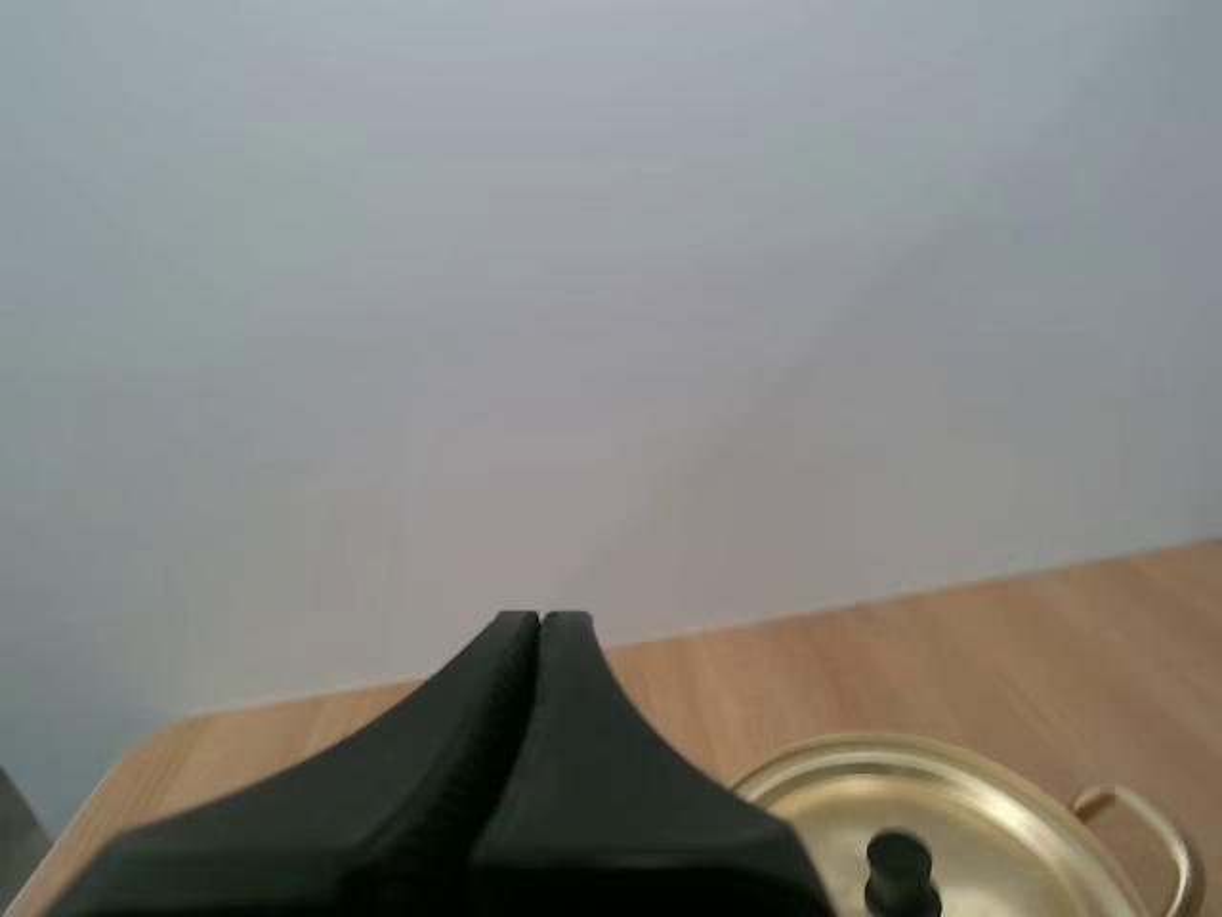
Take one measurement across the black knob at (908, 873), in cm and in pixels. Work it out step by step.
Real size ~ 2.0 cm
Edges: (871, 873), (930, 873)
Apparent size = 930 - 871 = 59 px
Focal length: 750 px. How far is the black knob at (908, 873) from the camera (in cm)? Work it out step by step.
Depth = focal length * real size / apparent size = 750 * 2.0 / 59 = 25.4 cm
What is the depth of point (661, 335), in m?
0.481
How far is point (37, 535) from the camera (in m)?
0.489
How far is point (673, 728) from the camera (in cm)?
47.7
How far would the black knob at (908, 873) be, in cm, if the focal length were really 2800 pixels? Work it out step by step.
Depth = focal length * real size / apparent size = 2800 * 2.0 / 59 = 94.9 cm
